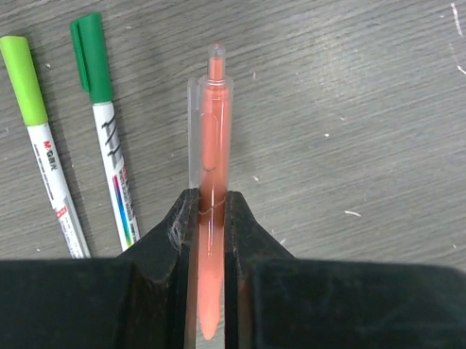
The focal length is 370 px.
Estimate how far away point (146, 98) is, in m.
0.188
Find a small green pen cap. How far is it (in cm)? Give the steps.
Position in the image: (88, 41)
Edges: (84, 16), (98, 102)
Span in the image = √((98 − 84)² + (102 − 16)²) = 87 px
Physical span ≈ 4.0 cm
Distance = focal length × physical span / span in the image = 370 × 4.0 / 87 = 17.0 cm
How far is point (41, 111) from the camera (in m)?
0.177
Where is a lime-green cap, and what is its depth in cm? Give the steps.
Position in the image: (14, 46)
Edges: (11, 36), (39, 125)
Span in the image = √((39 − 11)² + (125 − 36)²) = 93 px
Physical span ≈ 4.2 cm
Distance = focal length × physical span / span in the image = 370 × 4.2 / 93 = 16.7 cm
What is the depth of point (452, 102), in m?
0.196
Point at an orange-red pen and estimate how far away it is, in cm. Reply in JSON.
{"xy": [209, 100], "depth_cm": 12.2}
